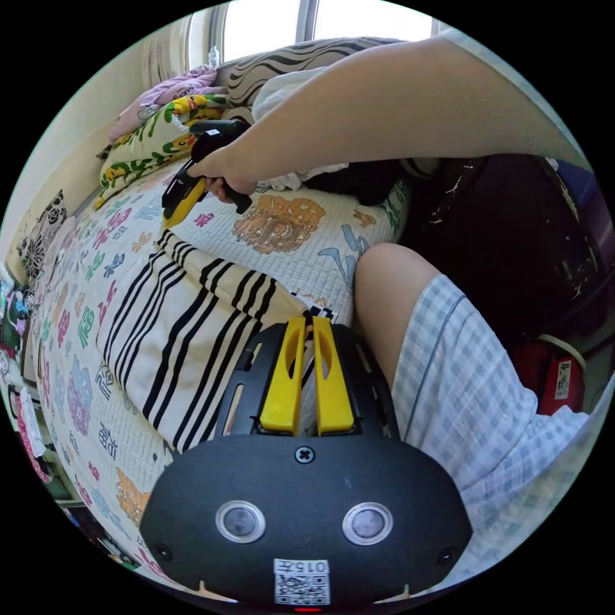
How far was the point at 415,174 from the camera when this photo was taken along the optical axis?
1.689 ft

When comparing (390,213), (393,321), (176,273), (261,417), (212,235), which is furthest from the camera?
(390,213)

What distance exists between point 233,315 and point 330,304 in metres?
0.168

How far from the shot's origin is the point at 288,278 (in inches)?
12.89

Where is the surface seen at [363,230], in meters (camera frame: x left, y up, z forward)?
(-0.132, 0.207, 0.408)

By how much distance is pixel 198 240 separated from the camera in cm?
36.9

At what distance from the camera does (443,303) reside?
0.208 m

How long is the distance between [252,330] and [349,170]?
468mm

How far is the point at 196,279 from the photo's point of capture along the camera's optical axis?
0.945 feet

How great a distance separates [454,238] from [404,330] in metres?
0.388

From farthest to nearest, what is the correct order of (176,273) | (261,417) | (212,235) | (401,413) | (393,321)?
(212,235) → (176,273) → (393,321) → (401,413) → (261,417)

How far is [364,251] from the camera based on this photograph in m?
0.380

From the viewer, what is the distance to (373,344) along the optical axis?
0.987 ft

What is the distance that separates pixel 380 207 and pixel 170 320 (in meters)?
0.608

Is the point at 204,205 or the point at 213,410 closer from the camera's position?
the point at 213,410

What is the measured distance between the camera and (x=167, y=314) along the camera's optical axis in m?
0.268

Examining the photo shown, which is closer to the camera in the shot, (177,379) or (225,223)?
(177,379)

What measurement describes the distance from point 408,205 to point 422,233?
15.5cm

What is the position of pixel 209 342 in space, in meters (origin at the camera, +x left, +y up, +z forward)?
(0.160, -0.046, 0.256)

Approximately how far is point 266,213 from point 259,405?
0.463 meters

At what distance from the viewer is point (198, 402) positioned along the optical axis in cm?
22.6

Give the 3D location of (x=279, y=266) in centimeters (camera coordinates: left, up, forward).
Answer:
(6.1, 9.3, 34.3)

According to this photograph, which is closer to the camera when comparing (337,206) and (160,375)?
(160,375)
